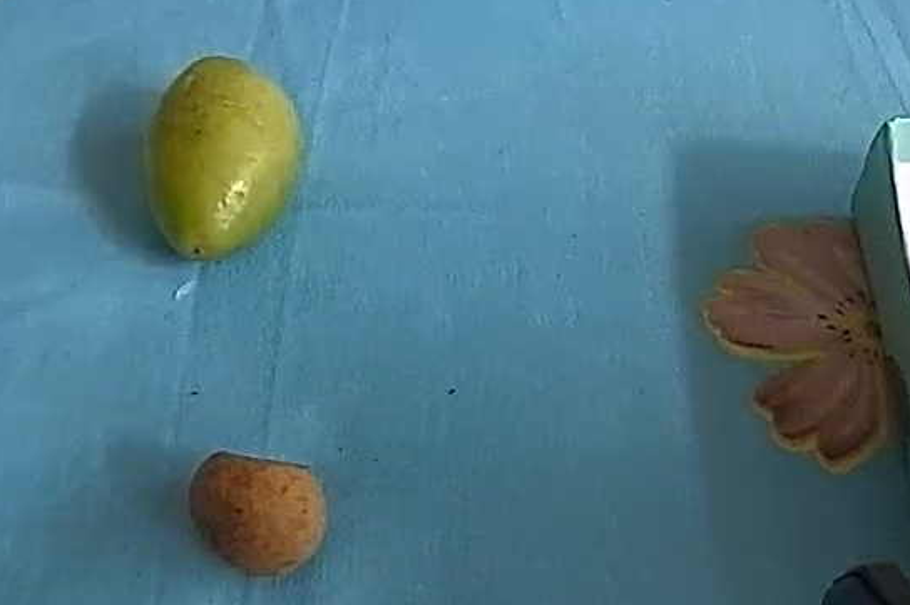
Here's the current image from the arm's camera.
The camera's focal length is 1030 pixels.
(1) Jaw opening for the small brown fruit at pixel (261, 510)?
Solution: About 2.5 cm, judging by the image.
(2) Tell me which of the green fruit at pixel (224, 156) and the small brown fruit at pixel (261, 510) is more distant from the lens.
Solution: The green fruit is the more distant one.
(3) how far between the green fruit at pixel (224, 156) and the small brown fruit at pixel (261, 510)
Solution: roughly 8.5 cm
